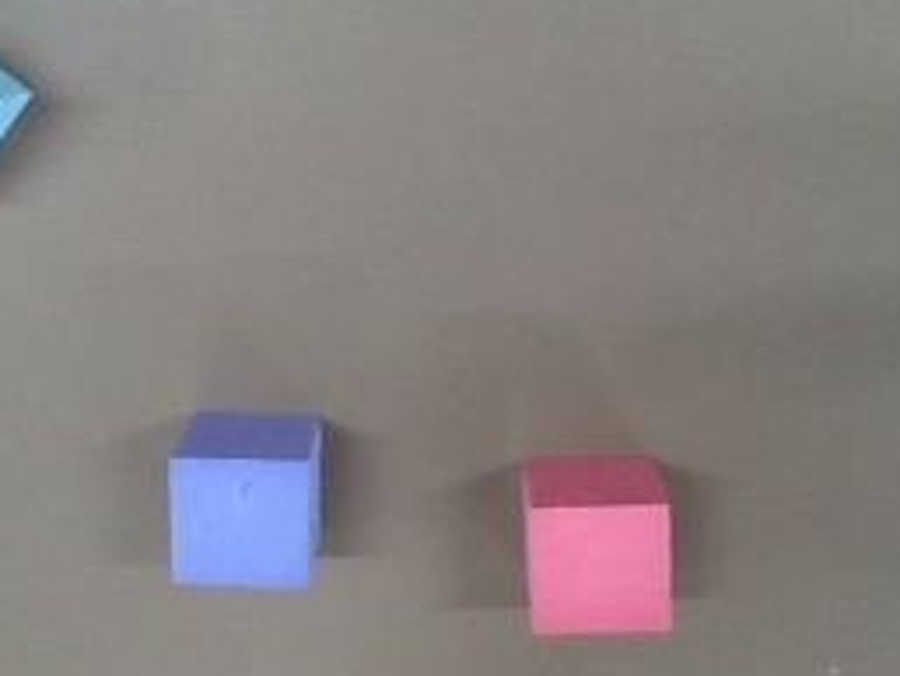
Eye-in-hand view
From the viewpoint of this photo, the purple cube at (246, 492) is 23.1 inches away.
The purple cube at (246, 492) is approximately 2.6 inches in width.
A gripper closing on the red block at (597, 544) needs an opening of about 2.5 inches.
The depth of the red block at (597, 544) is 22.9 inches.
The straight-line distance between the red block at (597, 544) and the purple cube at (246, 492) is 6.0 inches.
